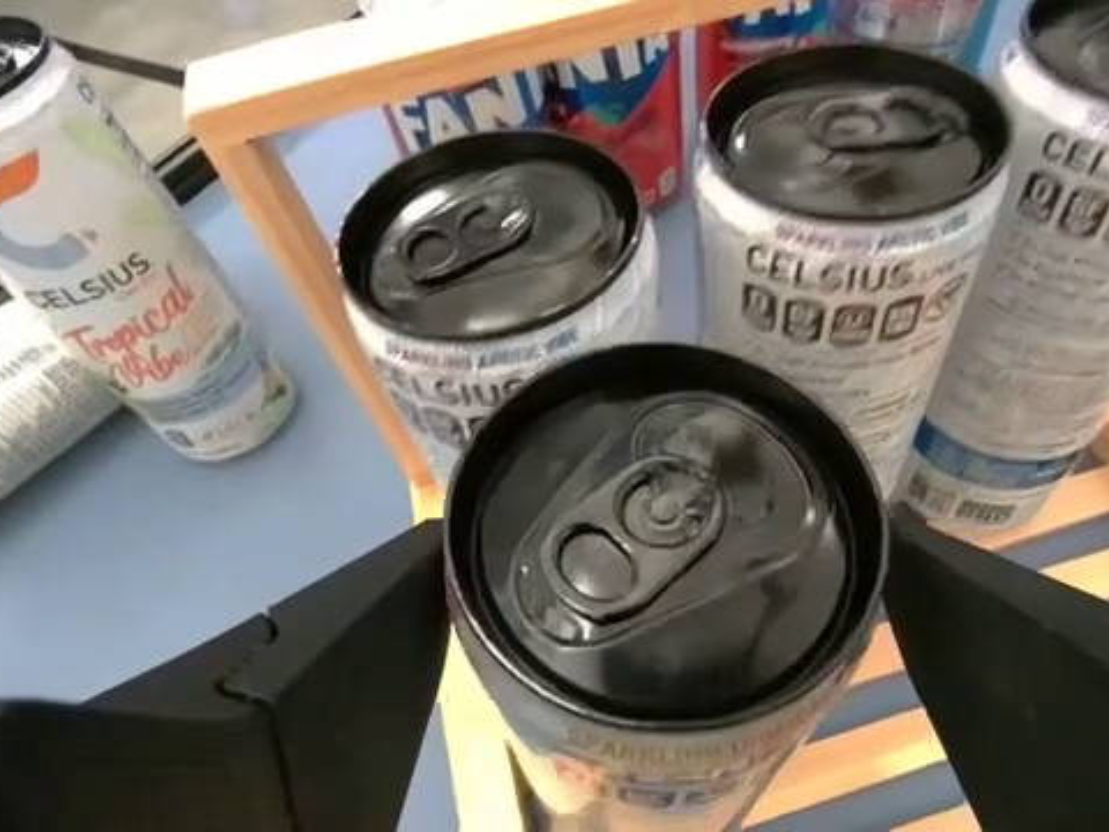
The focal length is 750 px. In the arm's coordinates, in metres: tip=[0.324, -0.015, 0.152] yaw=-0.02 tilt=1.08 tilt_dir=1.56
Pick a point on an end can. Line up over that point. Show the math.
End can: pixel (664, 532)
Spot straight below the gripper: (670, 553)
Gap right in the image ≈ -0.001 m
Gap up in the image ≈ -0.007 m (measured parallel to the ground, though from here the point appears above the landing spot)
Image right, in the arm's axes = (cos(yaw), sin(yaw)) = (cos(-0.02), sin(-0.02)) = (1.000, -0.020)
Image up, in the arm's axes = (-sin(yaw), cos(yaw)) = (0.020, 1.000)
Move = gap right × image right + gap up × image up = -0.001 × (1.000, -0.020) + (-0.007) × (0.020, 1.000) = (-0.001, -0.007) m
Target = tip + move = (0.324, -0.015) + (-0.001, -0.007) = (0.323, -0.022) m
Distance to move = √((-0.001)² + (-0.007)²) = 0.007 m
Lined up before moving (within 0.02 m)? 0.007 < 0.02, so yes
